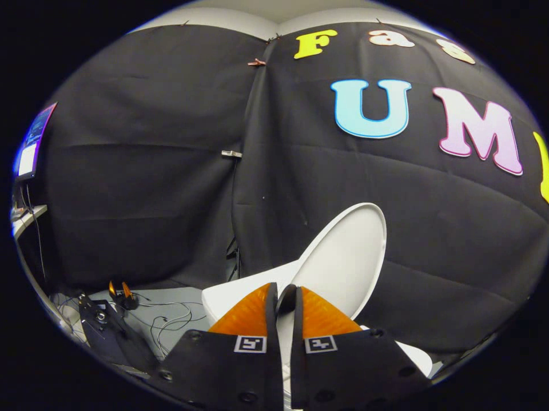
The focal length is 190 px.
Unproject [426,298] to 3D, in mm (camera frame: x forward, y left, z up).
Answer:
(428, -549, -389)

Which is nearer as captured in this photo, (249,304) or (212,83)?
(249,304)

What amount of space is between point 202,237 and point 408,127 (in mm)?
1189

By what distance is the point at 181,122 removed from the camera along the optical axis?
0.714 meters

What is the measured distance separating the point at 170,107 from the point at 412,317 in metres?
1.453

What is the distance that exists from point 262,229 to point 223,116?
2.448 ft

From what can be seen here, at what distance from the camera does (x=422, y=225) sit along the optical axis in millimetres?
472

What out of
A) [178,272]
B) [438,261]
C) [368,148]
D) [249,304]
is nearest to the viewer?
[249,304]

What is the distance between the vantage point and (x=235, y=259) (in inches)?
45.10

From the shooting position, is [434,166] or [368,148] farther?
[368,148]

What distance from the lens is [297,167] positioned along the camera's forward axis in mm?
833

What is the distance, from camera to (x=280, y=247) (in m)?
1.005

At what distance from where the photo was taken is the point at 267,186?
3.335 ft

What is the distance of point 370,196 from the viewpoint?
0.605 metres

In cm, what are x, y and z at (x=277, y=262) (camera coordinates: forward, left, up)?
(103.4, -1.5, -37.5)

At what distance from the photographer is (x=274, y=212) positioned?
101.4 cm

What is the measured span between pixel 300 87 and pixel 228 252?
1.196 m

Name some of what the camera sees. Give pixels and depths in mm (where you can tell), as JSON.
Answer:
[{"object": "black cloth wall", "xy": [144, 170], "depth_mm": 685}, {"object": "lit screen", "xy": [33, 142]}, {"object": "grey floor", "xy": [173, 299], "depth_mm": 948}, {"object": "toilet lid", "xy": [347, 257]}]
